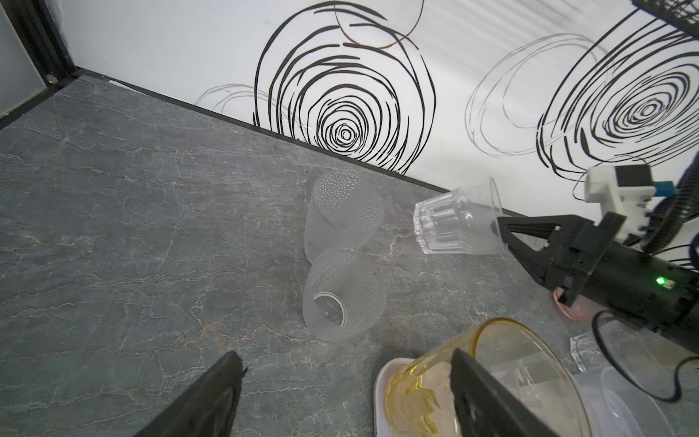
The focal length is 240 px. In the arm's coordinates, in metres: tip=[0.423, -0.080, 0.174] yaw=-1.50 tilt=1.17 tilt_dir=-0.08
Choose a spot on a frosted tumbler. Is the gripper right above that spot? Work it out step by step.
Frosted tumbler: pixel (336, 304)
Going straight down, the gripper lands at: (279, 403)
Gap right in the picture ~ 0.049 m
Gap up in the picture ~ 0.089 m
Picture right, in the arm's axes = (cos(yaw), sin(yaw)) = (cos(-1.50), sin(-1.50)) = (0.071, -0.997)
Picture up, in the arm's axes = (-sin(yaw), cos(yaw)) = (0.997, 0.071)
Move = gap right * picture right + gap up * picture up = 0.049 * (0.071, -0.997) + 0.089 * (0.997, 0.071) = (0.092, -0.043) m
Goal = tip + move = (0.423, -0.080) + (0.092, -0.043) = (0.515, -0.123) m
Length of the move = sqrt(0.092**2 + (-0.043)**2) = 0.102 m
Lined up (within 0.02 m)? 0.102 >= 0.02, so no
